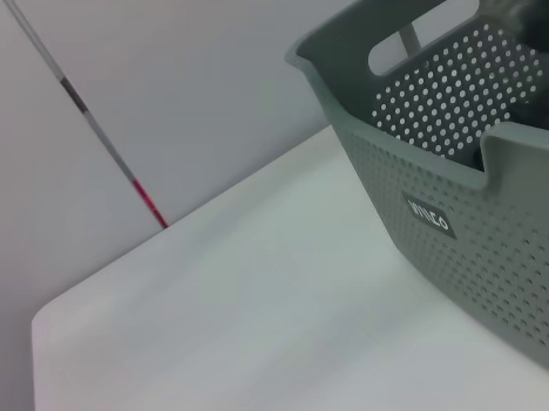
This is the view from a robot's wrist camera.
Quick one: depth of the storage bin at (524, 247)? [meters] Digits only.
0.347
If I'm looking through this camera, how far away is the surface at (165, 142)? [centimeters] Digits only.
85.4
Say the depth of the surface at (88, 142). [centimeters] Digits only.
82.1
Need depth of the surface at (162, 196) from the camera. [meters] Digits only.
0.878
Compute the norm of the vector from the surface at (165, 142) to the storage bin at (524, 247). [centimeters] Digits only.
57.5
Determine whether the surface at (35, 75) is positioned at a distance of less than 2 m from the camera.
yes
